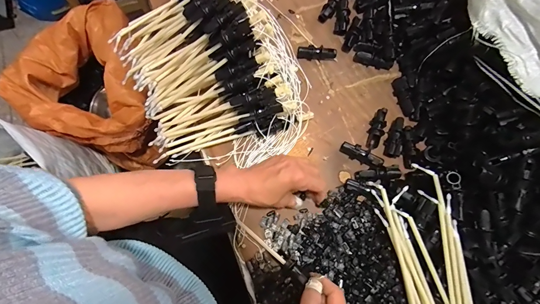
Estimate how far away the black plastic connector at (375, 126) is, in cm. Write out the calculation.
Opposite edges: (381, 108), (372, 149)
Actual span ≈ 6.9 cm
Apparent span = √((381 − 372)² + (149 − 108)²) = 42 px
Focal length ≈ 290 px
Depth = focal length × actual span / apparent span = 290 × 6.9 / 42 = 47.6 cm
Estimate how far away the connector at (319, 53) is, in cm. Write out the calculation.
Opposite edges: (296, 52), (336, 52)
Actual span ≈ 7.0 cm
Apparent span = 336 − 296 = 40 px
Depth = focal length × actual span / apparent span = 290 × 7.0 / 40 = 50.8 cm
